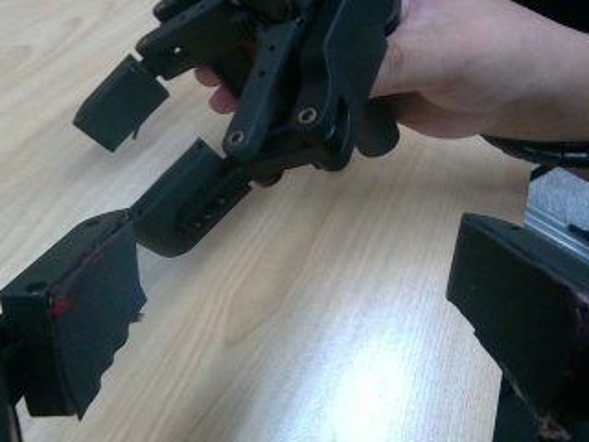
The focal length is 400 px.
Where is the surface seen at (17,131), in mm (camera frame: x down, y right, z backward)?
(-52, -160, -215)

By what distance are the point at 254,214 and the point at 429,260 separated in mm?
106

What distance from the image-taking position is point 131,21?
0.301m

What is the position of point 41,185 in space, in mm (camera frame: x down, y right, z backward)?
(-19, -135, -201)

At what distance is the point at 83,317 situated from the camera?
0.066 meters

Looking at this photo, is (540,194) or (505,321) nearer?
(505,321)

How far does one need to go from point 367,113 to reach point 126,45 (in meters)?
0.196

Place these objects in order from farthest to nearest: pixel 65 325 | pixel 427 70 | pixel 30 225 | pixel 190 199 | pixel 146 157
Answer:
1. pixel 146 157
2. pixel 30 225
3. pixel 427 70
4. pixel 190 199
5. pixel 65 325

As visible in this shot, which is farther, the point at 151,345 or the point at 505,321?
the point at 151,345

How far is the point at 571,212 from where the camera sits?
119.9 cm

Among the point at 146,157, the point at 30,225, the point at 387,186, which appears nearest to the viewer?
the point at 30,225

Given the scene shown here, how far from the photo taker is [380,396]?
188mm

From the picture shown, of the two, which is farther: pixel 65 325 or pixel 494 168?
pixel 494 168

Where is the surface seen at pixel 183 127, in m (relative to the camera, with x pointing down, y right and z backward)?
(-0.060, -0.072, -0.251)

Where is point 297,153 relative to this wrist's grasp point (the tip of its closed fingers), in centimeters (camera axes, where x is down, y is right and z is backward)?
(-2.7, 0.2, -0.2)

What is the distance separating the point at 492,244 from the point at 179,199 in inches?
3.31

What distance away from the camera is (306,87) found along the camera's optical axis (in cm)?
11.7

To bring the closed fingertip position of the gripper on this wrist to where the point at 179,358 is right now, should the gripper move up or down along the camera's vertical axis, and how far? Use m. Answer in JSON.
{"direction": "down", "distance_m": 0.053}

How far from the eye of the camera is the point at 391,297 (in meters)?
0.220

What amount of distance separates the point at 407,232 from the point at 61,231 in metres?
0.194

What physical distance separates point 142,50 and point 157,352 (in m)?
0.134

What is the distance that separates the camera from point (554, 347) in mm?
73

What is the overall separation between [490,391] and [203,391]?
0.140 meters

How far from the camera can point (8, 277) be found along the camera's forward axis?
0.557ft

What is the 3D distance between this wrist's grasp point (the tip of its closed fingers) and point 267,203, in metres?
0.122

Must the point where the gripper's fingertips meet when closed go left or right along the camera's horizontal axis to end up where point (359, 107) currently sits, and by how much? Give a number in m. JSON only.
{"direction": "right", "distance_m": 0.021}

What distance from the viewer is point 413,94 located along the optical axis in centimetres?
19.8
